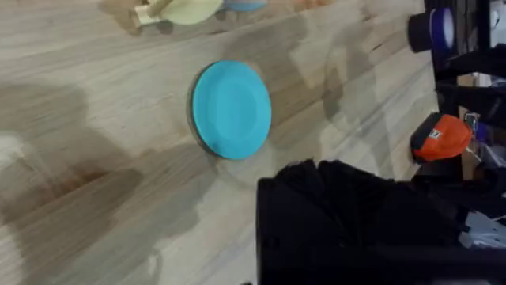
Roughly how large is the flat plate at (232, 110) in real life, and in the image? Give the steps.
True span ≈ 11.4 cm
Opposite edges: (229, 60), (229, 159)
Span in the image = 159 − 60 = 99 px
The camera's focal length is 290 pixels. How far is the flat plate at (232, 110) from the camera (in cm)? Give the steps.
Distance from the camera = focal length × true span / span in the image = 290 × 11.4 / 99 = 33.4 cm
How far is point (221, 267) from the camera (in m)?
0.331
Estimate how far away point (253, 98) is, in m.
0.356
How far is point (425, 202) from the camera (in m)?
0.149
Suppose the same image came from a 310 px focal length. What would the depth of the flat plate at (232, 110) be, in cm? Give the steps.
Distance from the camera = focal length × true span / span in the image = 310 × 11.4 / 99 = 35.7 cm
